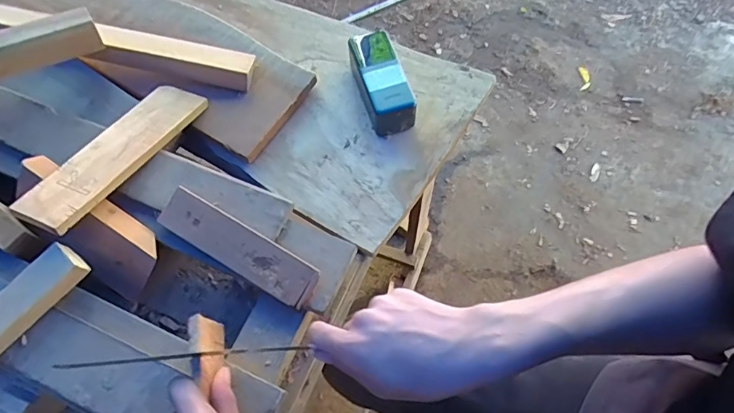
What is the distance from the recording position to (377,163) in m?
0.60

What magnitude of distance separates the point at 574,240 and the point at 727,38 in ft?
2.80

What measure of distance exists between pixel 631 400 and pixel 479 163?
95.5cm

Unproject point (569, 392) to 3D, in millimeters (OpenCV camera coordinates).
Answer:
(200, 183, 471)

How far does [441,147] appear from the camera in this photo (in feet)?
1.99

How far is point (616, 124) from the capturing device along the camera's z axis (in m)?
1.37

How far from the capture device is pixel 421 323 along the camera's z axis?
37.0 centimetres

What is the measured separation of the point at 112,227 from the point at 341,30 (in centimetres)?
40.4

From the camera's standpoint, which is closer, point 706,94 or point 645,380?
point 645,380

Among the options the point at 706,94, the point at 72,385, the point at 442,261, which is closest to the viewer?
the point at 72,385

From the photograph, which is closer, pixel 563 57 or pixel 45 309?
pixel 45 309

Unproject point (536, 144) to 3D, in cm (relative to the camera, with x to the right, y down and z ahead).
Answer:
(48.2, -17.7, 135.7)

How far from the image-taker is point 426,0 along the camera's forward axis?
1.59 m

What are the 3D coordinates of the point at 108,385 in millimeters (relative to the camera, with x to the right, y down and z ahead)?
(-239, 165, 441)

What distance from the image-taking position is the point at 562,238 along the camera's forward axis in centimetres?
123.5

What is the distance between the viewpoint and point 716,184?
1.25 meters

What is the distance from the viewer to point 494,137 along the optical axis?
1381mm

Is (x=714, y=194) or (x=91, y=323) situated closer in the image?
(x=91, y=323)

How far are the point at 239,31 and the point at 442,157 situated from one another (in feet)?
1.10

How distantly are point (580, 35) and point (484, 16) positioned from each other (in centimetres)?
30.7

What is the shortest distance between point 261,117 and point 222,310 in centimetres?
24.4

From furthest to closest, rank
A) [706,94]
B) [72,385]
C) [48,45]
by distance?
1. [706,94]
2. [48,45]
3. [72,385]

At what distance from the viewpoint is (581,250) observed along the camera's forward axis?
3.998 feet
